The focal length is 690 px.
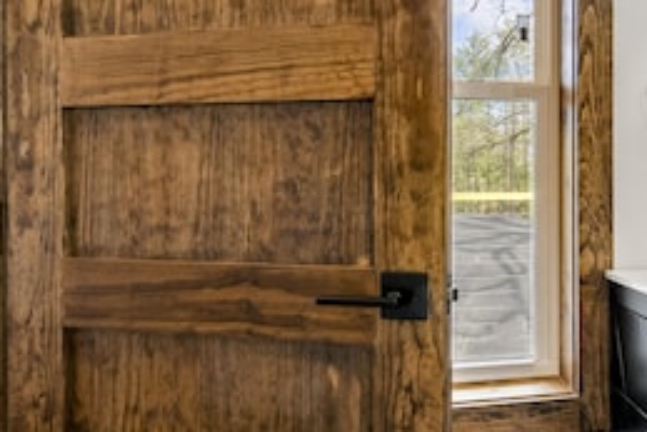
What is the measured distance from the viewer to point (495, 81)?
175 centimetres

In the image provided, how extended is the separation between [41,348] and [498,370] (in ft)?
3.38

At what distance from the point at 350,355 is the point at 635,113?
0.97 meters

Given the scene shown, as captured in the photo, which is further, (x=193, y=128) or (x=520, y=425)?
(x=520, y=425)

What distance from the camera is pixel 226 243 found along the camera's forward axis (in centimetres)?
134

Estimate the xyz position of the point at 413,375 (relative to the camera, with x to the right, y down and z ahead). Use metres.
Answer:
(0.16, 0.27, 1.18)

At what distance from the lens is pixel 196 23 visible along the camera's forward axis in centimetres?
134

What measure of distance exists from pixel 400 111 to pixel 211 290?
0.47m

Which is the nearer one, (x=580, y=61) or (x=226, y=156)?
(x=226, y=156)

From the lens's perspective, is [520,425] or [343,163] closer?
[343,163]

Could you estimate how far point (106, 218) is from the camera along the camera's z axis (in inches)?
56.3

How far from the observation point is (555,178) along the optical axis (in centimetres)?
175

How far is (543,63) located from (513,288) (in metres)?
0.61

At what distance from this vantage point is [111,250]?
56.1 inches

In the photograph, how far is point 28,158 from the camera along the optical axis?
145 cm

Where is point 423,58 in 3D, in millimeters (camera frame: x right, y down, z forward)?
(173, -264, 1154)

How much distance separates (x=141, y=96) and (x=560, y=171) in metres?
1.00

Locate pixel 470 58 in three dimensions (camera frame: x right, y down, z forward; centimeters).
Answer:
(39, -41, 176)

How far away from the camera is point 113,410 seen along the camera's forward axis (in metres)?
1.43

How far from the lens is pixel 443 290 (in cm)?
117

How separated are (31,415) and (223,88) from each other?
71cm
